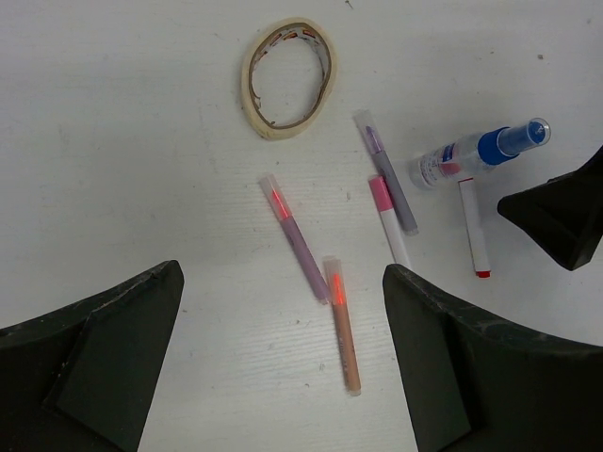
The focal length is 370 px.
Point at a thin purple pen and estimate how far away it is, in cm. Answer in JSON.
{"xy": [301, 250], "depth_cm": 31.3}
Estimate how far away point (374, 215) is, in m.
0.334
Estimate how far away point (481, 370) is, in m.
0.071
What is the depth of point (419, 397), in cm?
10.7
